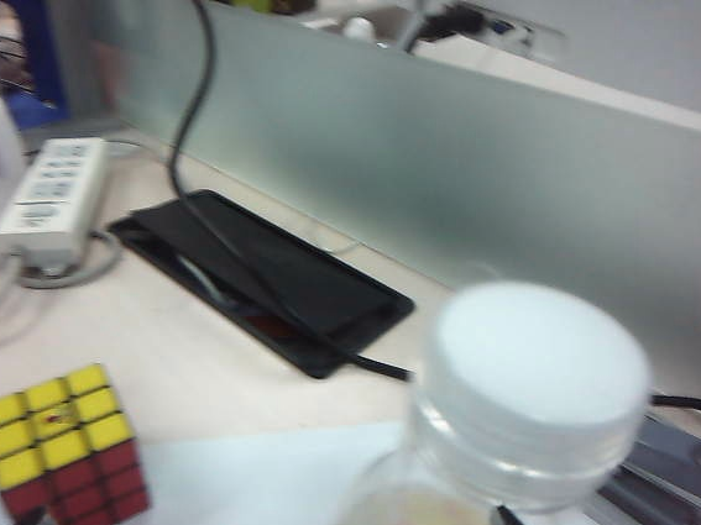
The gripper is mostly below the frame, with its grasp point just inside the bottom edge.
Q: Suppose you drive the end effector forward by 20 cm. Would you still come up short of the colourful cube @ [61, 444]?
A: no
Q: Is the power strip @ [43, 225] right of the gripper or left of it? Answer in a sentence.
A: To bring the tool in line with the power strip @ [43, 225], nudge it left.
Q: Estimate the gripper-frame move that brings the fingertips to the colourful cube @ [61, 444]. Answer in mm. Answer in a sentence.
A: The gripper should go 112 mm left, 108 mm down and 117 mm forward.
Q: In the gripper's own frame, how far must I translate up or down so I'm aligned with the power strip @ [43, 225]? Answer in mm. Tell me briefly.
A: Move the gripper 95 mm down.
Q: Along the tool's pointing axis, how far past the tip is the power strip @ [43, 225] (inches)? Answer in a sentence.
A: The approach-axis offset between the TCP and the power strip @ [43, 225] is 12.7 in.
